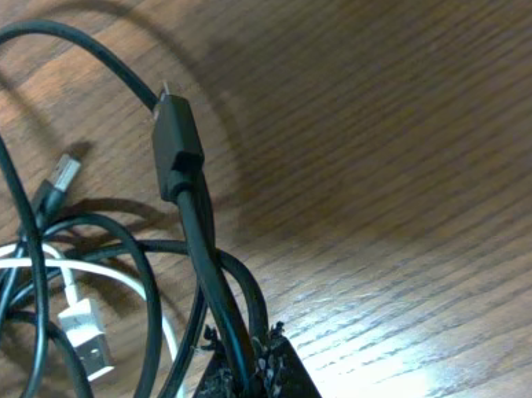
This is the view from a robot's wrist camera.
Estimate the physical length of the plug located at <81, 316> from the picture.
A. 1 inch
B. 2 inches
A
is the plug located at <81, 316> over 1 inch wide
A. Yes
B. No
B
